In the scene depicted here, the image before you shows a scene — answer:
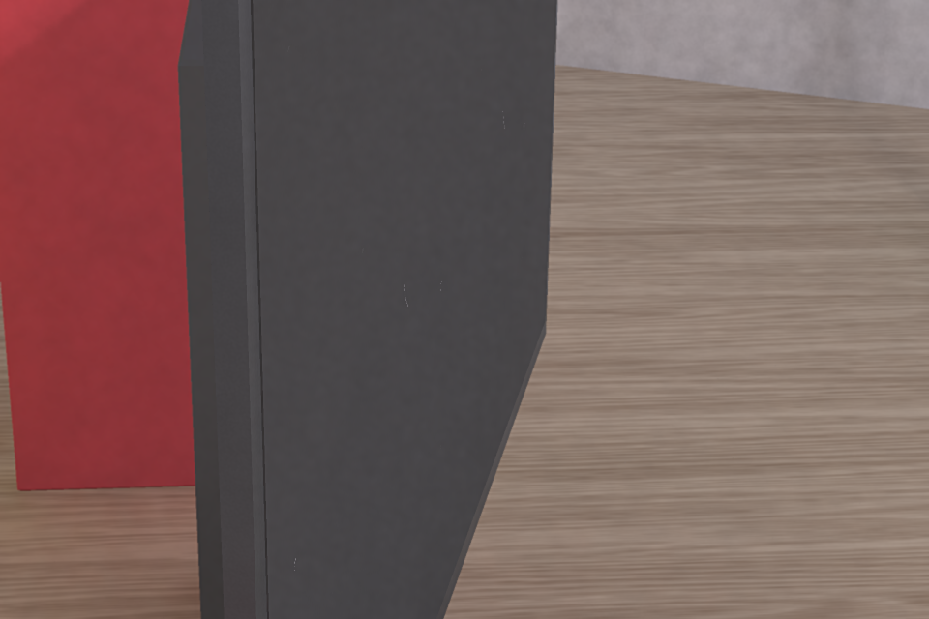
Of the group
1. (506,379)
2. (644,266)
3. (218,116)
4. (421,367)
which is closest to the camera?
(218,116)

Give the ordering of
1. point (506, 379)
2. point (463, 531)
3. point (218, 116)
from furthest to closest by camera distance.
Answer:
point (506, 379)
point (463, 531)
point (218, 116)

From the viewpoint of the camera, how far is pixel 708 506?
239.6cm

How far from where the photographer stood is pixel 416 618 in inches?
26.49

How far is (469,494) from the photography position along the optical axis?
776 mm

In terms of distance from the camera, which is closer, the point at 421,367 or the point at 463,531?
the point at 421,367

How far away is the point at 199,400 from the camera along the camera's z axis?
163.7 cm

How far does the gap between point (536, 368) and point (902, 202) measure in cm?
105.7

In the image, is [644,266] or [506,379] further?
[644,266]

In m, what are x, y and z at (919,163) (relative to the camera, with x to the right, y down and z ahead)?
(0.902, -0.289, 3.738)

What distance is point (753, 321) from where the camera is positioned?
2.967m

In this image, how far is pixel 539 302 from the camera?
3.147 ft

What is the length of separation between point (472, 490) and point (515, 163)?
0.148 m

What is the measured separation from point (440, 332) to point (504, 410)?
19.3 cm

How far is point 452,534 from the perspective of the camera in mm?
739

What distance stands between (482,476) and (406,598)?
162 mm

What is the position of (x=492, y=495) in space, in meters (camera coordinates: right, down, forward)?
(0.035, 0.238, 2.413)

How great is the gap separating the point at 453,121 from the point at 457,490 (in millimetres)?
158

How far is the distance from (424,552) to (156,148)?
64.18 inches

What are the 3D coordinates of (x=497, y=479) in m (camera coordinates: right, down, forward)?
(0.043, 0.221, 2.455)

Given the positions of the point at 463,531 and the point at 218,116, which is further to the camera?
the point at 463,531

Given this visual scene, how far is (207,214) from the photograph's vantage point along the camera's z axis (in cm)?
157.3

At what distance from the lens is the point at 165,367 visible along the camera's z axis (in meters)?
2.352
